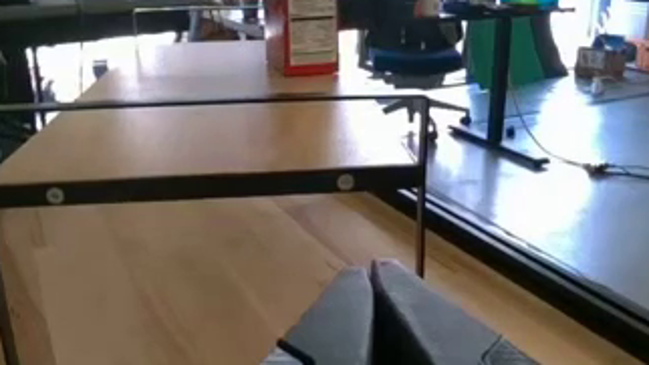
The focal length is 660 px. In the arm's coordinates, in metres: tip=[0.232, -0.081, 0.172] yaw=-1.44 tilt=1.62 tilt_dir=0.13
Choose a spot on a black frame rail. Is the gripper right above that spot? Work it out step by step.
Black frame rail: pixel (234, 184)
Where the gripper would land: below the picture
Offset right in the picture ≈ -0.046 m
Offset up in the picture ≈ 0.177 m
Picture right, in the arm's axes = (cos(yaw), sin(yaw)) = (cos(-1.44), sin(-1.44)) = (0.130, -0.991)
Picture up, in the arm's axes = (-sin(yaw), cos(yaw)) = (0.991, 0.130)
Move = offset right × picture right + offset up × picture up = -0.046 × (0.130, -0.991) + 0.177 × (0.991, 0.130) = (0.169, 0.069) m
Goal = tip + move = (0.232, -0.081) + (0.169, 0.069) = (0.401, -0.012) m
Distance to move = √(0.169² + 0.069²) = 0.183 m
Lined up (within 0.02 m)? 0.183 ≥ 0.02, so no
